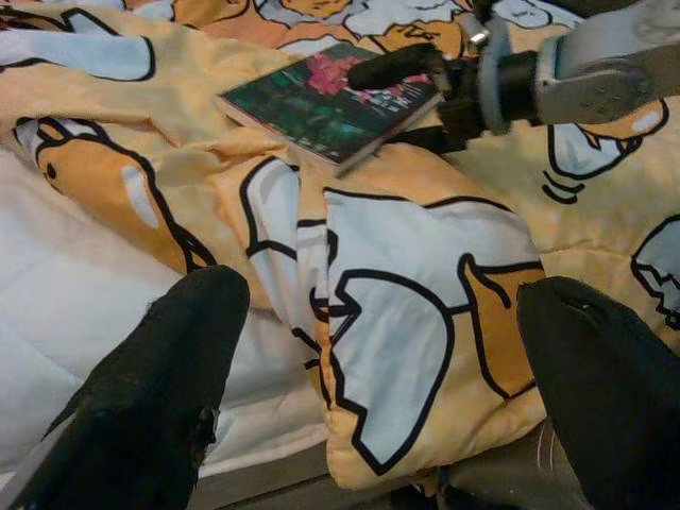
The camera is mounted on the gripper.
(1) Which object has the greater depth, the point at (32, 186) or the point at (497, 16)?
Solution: point at (32, 186)
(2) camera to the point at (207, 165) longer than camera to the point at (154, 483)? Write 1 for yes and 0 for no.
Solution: 1
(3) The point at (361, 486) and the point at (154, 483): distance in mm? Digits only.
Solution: 235
